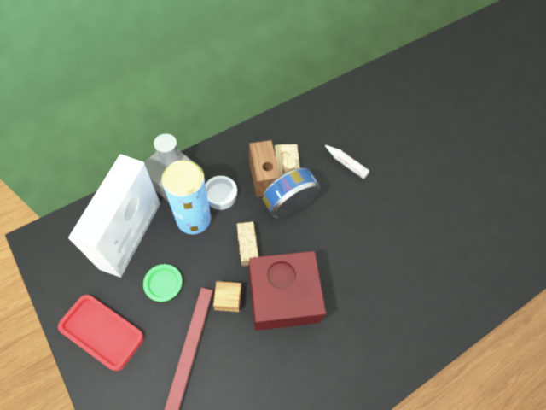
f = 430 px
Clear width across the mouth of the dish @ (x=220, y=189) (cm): 4.3 centimetres
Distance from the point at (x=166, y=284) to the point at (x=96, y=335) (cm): 11.2 centimetres
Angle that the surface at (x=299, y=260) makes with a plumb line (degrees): 90 deg
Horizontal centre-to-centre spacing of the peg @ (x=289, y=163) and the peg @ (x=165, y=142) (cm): 18.6 centimetres
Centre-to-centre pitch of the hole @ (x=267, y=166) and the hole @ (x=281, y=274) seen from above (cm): 17.5 centimetres
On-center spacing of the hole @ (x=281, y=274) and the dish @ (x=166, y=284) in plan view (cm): 16.6 centimetres
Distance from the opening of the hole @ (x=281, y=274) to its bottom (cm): 0.7 centimetres
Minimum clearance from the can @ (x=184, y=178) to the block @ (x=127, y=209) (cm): 3.4 centimetres
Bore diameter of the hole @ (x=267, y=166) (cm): 1.7 centimetres
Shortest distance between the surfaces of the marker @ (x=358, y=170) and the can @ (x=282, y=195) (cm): 7.9 centimetres
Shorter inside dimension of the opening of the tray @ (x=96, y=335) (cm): 4.9 centimetres
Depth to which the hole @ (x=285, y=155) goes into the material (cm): 0.6 centimetres
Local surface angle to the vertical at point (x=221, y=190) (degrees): 90 deg
